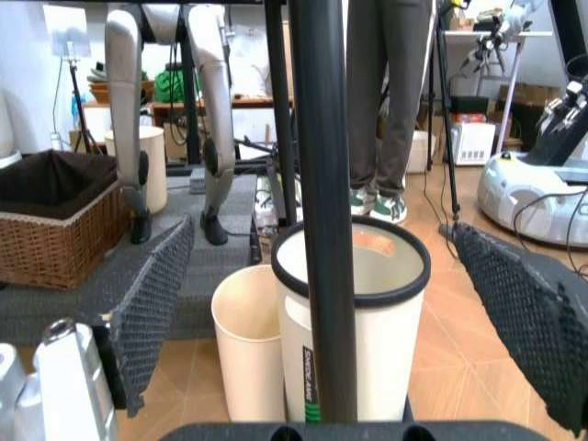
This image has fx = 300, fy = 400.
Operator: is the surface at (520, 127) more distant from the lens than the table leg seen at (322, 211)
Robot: yes
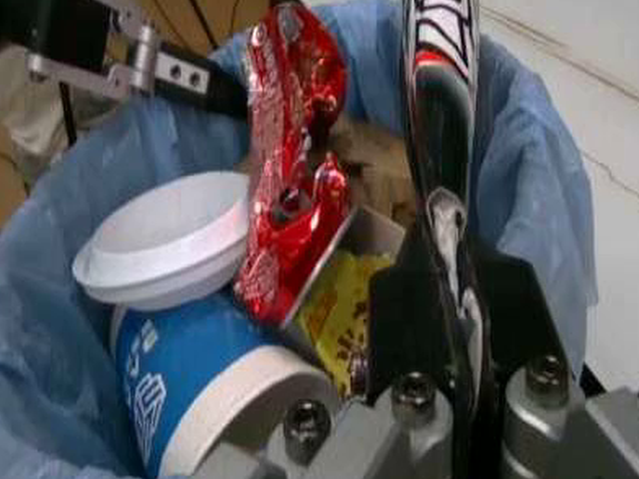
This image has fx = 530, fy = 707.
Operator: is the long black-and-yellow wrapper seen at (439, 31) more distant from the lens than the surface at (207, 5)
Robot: no
